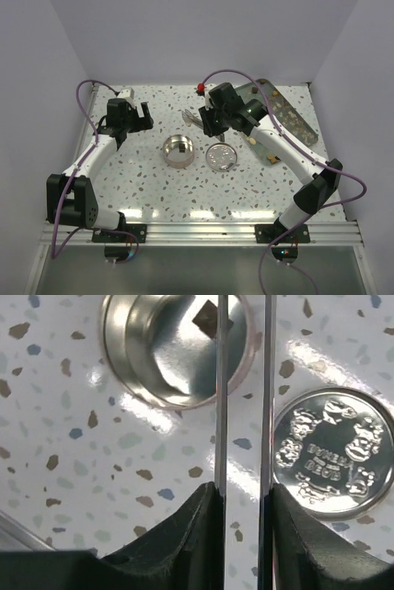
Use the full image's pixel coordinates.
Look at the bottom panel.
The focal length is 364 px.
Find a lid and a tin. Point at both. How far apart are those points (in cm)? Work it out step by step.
Lid: pixel (336, 451), depth ~ 37.1 cm
Tin: pixel (133, 358), depth ~ 36.7 cm
Offset across the image ~ 22.7 cm
Depth offset = 37.1 - 36.7 = 0.4 cm
Distance = sqrt(offset across the image**2 + depth offset**2) = sqrt(22.7**2 + 0.4**2) = 22.7 cm
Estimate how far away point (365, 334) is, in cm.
35.1
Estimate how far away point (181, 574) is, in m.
0.07
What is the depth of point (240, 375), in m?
0.37
